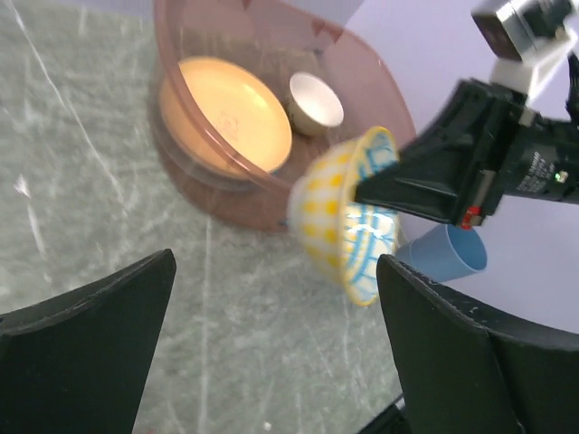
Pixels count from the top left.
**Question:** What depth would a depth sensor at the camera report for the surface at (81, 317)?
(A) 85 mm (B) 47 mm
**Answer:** A

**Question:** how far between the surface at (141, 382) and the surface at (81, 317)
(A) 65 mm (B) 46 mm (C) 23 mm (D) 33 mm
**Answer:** B

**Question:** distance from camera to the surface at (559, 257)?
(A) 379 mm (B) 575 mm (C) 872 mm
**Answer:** B

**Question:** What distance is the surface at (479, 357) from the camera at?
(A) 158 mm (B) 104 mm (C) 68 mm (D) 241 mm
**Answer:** C

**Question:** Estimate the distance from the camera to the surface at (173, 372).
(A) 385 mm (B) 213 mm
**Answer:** A

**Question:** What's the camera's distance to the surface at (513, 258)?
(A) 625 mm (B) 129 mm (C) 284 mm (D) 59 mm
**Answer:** A

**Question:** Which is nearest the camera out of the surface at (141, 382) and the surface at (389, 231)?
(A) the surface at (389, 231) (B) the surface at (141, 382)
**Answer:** B

